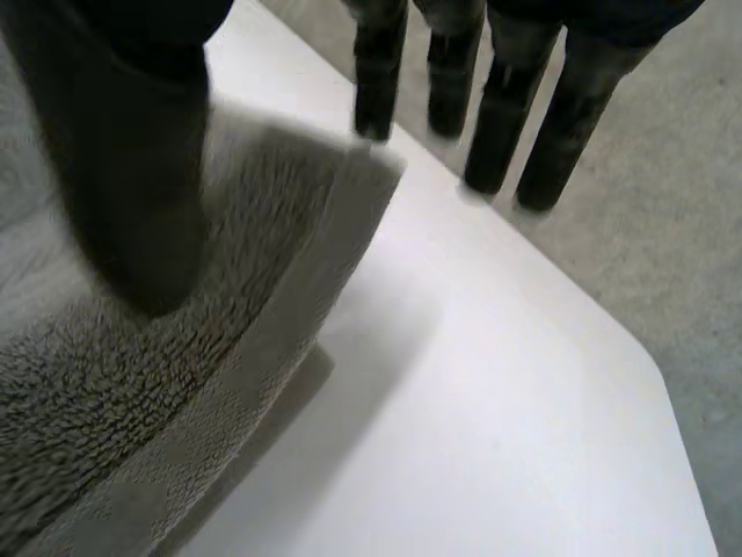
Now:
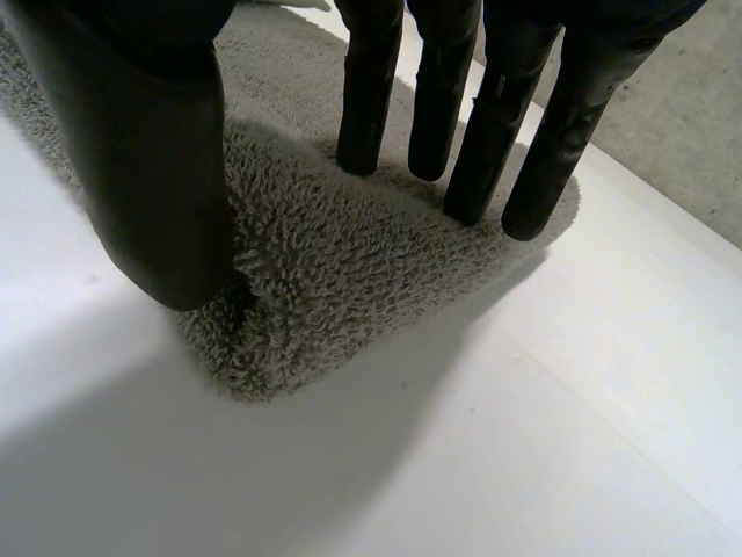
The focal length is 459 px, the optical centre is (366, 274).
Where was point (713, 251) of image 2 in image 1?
[501, 250]
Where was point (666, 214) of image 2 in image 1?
[460, 209]
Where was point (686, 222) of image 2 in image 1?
[483, 218]
